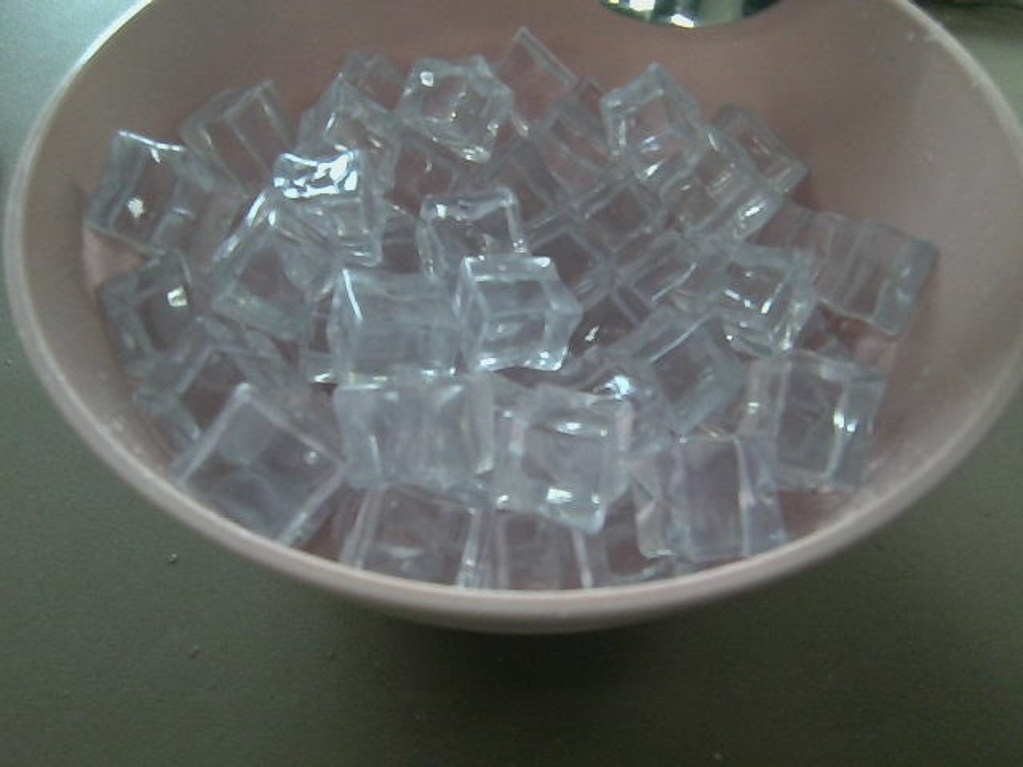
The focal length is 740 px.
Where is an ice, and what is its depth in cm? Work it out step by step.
Position in the image: (517, 312)
Opposite edges: (456, 313), (581, 310)
Apparent size = √((581 - 456)² + (313 - 310)²) = 125 px
Physical size ≈ 2.9 cm
Distance = focal length × physical size / apparent size = 740 × 2.9 / 125 = 17.2 cm
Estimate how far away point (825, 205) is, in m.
0.20
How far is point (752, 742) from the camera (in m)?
0.18
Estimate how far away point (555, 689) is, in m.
0.19
